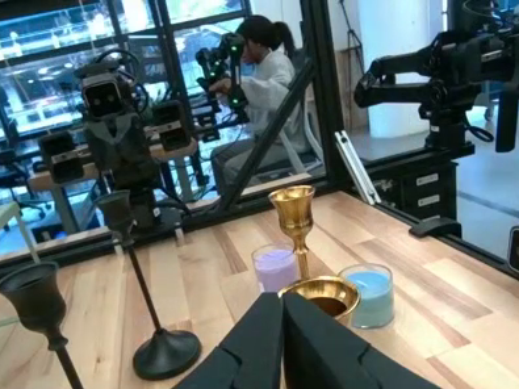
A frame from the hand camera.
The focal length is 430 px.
Question: To blur out the blue candle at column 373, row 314 for privacy, which half of the image can stay sharp, right or left?
Answer: left

Question: After a horizontal flip of this photo, the blue candle would be on which side of the gripper: right or left?
Answer: left

